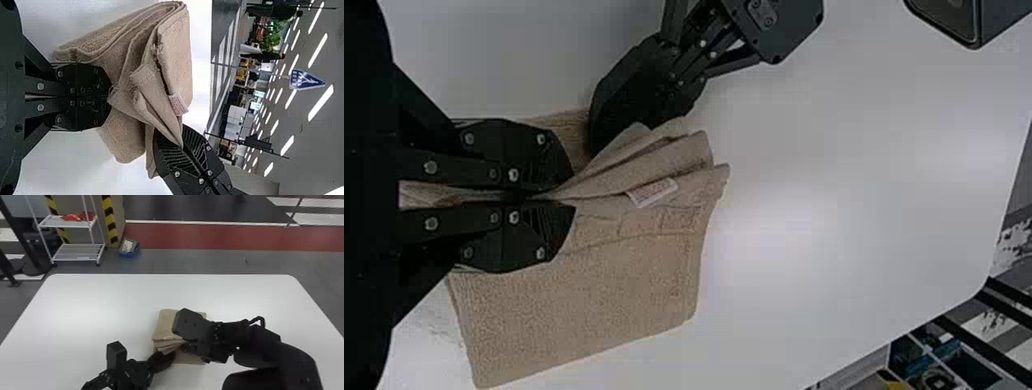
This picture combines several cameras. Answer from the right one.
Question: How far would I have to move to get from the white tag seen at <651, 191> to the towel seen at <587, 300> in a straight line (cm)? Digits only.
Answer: 10.7

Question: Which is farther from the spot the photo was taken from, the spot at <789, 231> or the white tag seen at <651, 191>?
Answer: spot at <789, 231>

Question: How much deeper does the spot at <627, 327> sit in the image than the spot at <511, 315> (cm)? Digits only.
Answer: 5.0

